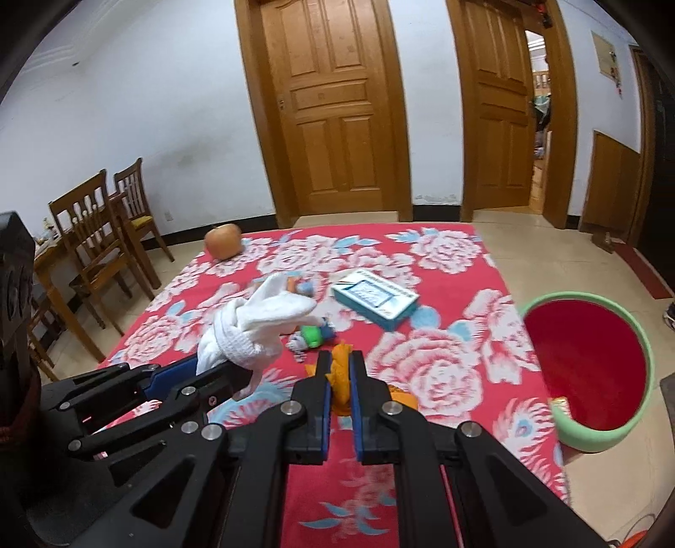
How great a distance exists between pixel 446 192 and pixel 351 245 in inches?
56.74

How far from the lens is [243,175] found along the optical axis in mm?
1647

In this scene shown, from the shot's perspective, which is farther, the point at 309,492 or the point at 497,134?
the point at 497,134

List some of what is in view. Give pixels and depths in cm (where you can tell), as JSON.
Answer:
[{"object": "apple", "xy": [222, 241], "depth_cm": 41.5}, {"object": "flat teal-and-white box", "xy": [376, 297], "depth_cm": 27.2}, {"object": "crumpled orange wrapper", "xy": [341, 375], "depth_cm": 10.6}, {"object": "green-rimmed red bin", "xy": [591, 363]}]

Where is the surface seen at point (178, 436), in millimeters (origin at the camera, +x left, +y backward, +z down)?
(53, -64, 47)

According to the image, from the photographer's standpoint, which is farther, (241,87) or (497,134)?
(497,134)

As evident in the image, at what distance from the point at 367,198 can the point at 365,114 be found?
64.2cm

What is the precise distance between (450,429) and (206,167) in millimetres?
2115

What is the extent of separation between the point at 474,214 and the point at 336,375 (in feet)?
6.54

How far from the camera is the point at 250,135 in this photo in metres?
1.44

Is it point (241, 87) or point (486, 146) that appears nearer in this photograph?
point (241, 87)

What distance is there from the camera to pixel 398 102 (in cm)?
120.2

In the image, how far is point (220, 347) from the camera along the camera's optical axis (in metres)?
0.12

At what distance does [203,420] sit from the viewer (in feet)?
0.28

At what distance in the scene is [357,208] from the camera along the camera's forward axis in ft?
6.25

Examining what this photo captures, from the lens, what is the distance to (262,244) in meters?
0.47

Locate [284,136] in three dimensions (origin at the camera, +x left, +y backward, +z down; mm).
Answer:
(397, -1619, -1146)

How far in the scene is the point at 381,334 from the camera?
25.6 centimetres
